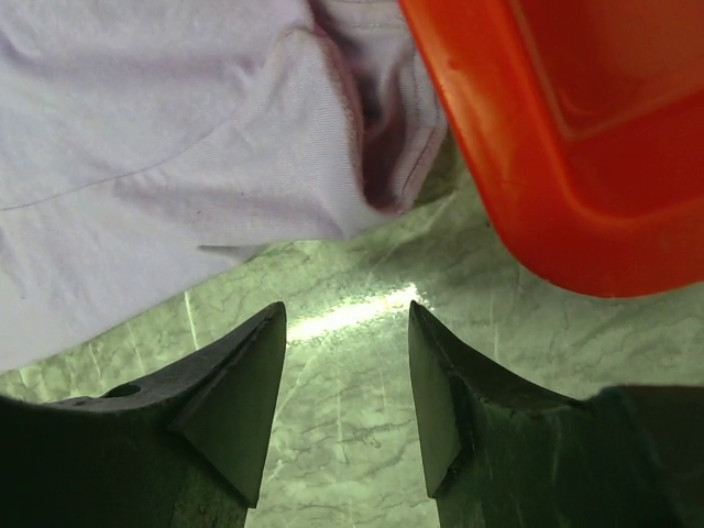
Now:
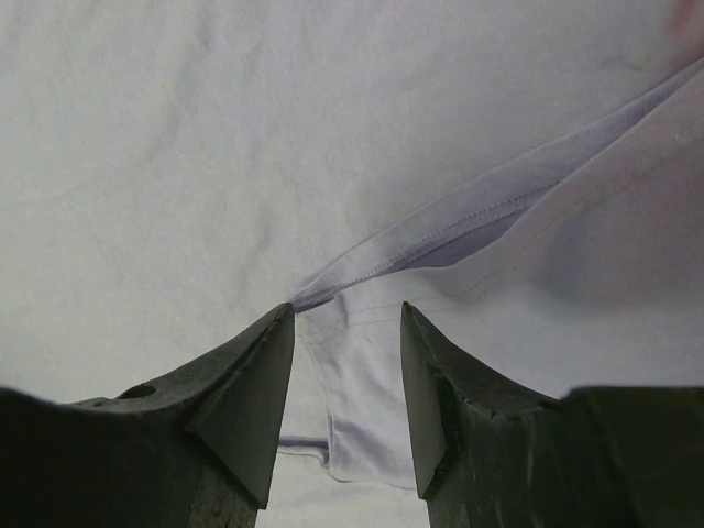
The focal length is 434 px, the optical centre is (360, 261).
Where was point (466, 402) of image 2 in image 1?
on the gripper
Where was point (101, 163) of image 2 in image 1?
out of view
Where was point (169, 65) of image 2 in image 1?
out of view
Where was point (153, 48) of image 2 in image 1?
out of view
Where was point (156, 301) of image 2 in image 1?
out of view
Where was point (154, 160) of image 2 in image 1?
out of view
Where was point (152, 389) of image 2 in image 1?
on the gripper
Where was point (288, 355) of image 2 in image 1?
on the gripper
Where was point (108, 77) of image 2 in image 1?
out of view
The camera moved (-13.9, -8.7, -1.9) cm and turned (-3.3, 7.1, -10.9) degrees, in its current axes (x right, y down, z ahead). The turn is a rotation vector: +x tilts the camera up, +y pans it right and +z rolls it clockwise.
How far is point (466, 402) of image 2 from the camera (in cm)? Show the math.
Same point in image 1: it moves with the camera, so can't triangulate
Estimated depth ≈ 6.8 cm
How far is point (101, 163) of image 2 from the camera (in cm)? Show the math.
Same point in image 1: out of view, so can't triangulate
Estimated depth ≈ 21.4 cm
